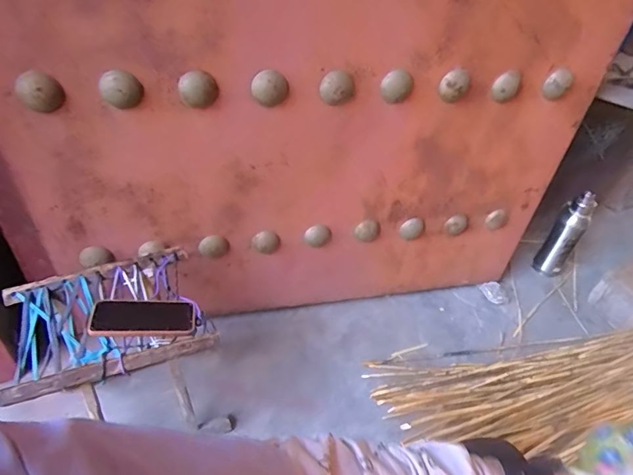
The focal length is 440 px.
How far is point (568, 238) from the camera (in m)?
1.29
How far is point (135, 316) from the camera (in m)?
0.75
